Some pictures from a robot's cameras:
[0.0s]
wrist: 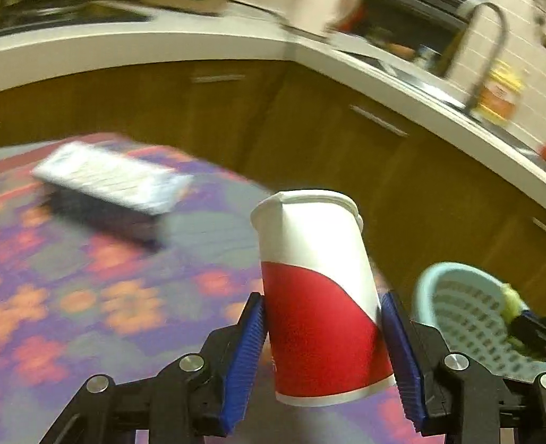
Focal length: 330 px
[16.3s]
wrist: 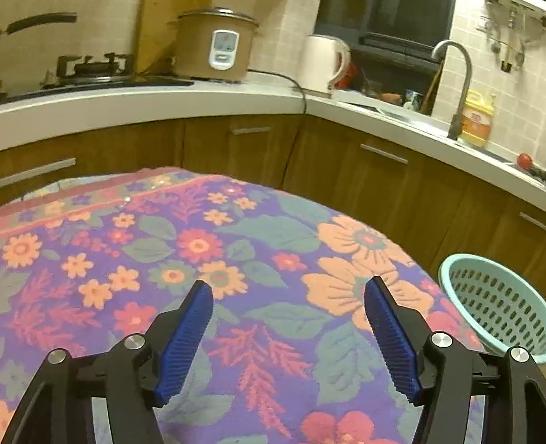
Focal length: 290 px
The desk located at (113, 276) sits 21.0 centimeters from the camera.
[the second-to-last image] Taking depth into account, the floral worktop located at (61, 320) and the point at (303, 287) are 17.7 centimeters apart.
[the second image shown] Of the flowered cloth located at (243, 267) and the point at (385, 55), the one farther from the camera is the point at (385, 55).
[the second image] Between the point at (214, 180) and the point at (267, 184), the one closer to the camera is the point at (214, 180).
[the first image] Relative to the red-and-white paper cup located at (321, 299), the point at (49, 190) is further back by 12.5 centimeters.
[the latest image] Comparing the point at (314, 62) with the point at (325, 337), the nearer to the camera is the point at (325, 337).
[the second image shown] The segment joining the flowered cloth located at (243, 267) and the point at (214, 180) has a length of 18.1 centimeters.
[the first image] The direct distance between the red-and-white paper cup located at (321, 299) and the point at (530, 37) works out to 129.9 centimeters.
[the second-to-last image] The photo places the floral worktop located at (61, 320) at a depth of 18.0 centimeters.
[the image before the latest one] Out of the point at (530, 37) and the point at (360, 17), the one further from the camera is the point at (360, 17).
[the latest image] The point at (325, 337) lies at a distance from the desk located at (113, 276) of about 17.6 centimeters.
